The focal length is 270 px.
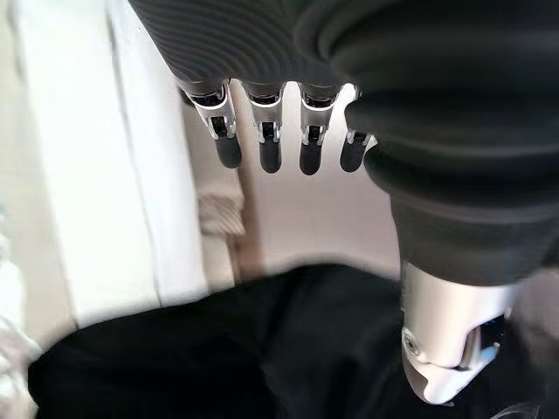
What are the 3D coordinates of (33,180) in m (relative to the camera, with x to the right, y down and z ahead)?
(-0.447, -0.082, 0.482)

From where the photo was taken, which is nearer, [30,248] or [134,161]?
[30,248]

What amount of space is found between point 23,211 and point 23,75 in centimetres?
25.5

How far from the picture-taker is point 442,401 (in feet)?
0.270

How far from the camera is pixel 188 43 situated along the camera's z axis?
0.070 meters

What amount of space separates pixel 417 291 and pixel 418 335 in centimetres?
1.5

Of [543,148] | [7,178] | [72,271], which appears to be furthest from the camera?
[72,271]

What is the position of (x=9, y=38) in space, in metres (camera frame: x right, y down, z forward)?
(-0.485, -0.330, 0.463)

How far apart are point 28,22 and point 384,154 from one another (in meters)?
0.778

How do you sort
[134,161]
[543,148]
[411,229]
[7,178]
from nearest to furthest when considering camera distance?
[543,148]
[411,229]
[7,178]
[134,161]

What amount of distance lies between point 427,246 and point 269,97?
11.1cm

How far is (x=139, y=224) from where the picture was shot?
2.787 feet

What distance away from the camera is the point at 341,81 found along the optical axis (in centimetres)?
7.1

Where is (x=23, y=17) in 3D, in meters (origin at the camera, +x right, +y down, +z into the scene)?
(-0.495, -0.395, 0.497)

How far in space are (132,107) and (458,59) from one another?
1.066 meters

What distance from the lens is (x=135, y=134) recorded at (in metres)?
0.893

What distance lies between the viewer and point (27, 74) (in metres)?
0.496

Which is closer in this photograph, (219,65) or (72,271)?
(219,65)

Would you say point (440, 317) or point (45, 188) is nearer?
point (440, 317)

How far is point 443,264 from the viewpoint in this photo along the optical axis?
2.47 inches

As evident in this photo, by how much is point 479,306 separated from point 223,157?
0.158 m

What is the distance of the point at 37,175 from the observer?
0.494m

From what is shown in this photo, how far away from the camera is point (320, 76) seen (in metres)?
0.077
